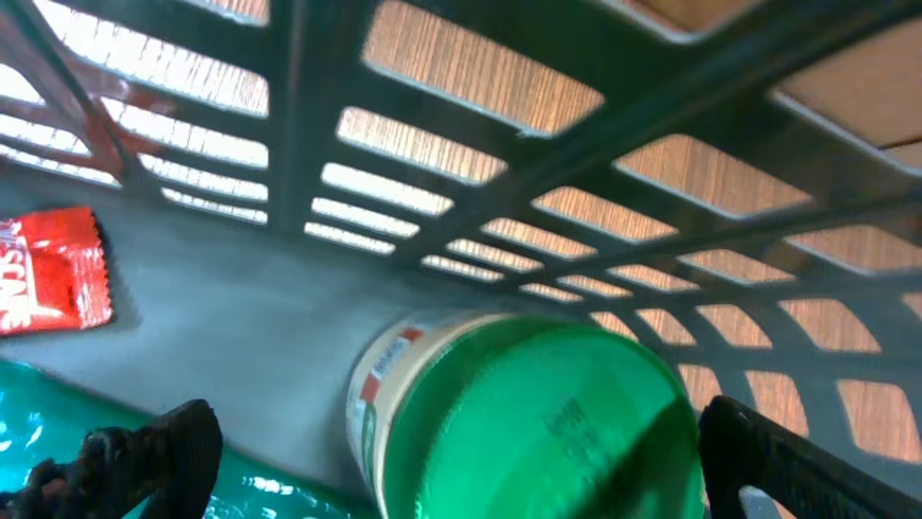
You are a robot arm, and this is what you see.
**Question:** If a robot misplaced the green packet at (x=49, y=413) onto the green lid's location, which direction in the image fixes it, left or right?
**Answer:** left

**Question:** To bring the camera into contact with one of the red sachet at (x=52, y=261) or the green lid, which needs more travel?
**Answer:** the red sachet

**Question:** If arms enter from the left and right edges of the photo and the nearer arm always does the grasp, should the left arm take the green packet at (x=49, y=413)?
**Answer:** yes

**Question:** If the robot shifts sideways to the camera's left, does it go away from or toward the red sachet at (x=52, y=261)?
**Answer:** toward

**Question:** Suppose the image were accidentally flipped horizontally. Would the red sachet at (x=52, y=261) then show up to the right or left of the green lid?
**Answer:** right

